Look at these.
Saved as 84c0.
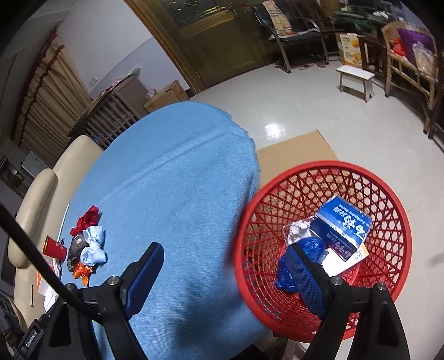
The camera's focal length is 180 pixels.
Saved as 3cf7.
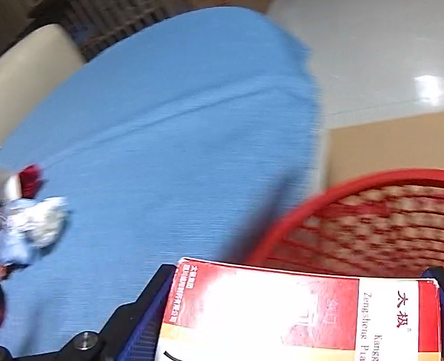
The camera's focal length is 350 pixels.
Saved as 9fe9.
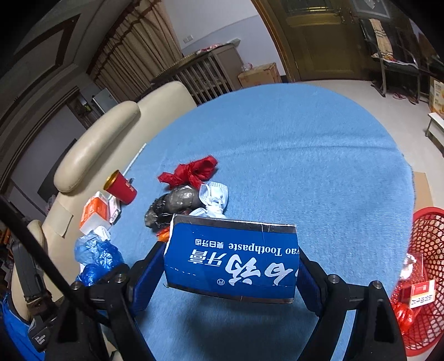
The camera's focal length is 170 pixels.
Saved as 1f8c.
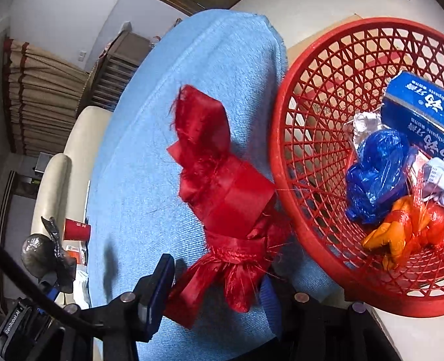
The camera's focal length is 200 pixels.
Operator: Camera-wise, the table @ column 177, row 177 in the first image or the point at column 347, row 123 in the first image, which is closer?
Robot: The table @ column 177, row 177 in the first image
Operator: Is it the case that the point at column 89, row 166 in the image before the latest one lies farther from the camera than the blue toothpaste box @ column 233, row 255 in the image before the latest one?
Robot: Yep
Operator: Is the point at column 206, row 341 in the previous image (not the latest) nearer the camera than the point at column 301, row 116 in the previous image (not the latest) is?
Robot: Yep
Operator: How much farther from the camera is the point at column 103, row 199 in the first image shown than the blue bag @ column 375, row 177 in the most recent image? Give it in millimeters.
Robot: 256 millimetres
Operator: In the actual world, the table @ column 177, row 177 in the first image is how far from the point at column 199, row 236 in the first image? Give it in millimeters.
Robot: 120 millimetres
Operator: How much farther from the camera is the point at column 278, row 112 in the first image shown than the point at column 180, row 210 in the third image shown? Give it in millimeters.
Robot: 1045 millimetres
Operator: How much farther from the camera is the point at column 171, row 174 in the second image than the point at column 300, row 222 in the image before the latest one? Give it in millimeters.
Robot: 103 millimetres
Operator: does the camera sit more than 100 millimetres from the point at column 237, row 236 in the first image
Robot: Yep
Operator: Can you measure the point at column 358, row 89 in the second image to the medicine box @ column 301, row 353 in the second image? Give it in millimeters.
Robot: 1307 millimetres
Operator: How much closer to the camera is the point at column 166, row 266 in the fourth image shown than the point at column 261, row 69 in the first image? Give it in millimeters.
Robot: 1979 millimetres
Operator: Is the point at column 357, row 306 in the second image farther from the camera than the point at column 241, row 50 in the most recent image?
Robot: Nope
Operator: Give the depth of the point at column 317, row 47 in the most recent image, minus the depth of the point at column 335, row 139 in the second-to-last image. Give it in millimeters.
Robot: -91 millimetres
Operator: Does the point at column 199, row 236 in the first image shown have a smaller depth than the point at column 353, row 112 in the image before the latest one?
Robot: Yep
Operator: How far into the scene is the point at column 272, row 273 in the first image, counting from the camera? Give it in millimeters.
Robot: 253 millimetres
